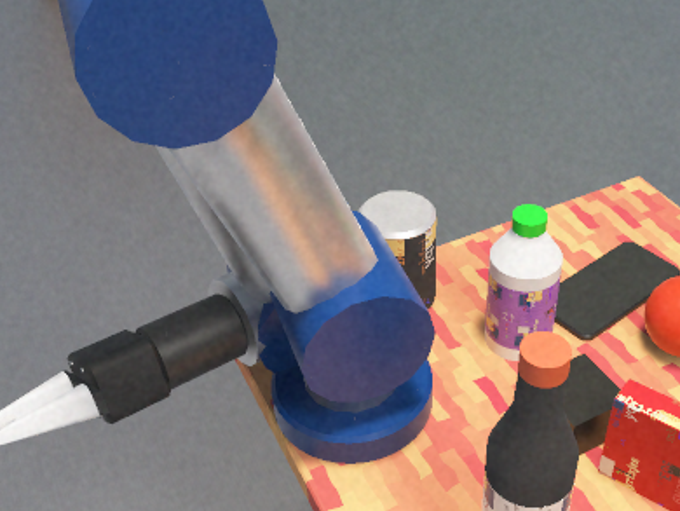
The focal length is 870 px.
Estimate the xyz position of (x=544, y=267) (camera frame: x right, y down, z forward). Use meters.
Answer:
(0.176, 0.011, 0.742)

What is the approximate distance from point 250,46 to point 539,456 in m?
0.298

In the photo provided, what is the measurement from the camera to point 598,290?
33.97 inches

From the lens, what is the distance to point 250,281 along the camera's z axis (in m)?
0.710

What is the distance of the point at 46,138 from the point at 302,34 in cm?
86.2

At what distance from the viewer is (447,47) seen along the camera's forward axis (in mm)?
2638

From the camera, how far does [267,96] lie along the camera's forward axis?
1.772 ft

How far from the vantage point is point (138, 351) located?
2.273 feet

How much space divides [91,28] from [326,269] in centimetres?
24.1

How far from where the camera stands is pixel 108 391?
681 mm

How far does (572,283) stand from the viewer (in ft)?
2.865

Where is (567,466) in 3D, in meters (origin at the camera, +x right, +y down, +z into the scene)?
(0.144, 0.133, 0.540)

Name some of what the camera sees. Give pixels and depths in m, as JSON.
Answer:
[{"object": "phone", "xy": [609, 290], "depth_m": 0.862}, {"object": "bottle", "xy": [522, 283], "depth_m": 0.746}]

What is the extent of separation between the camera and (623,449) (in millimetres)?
669
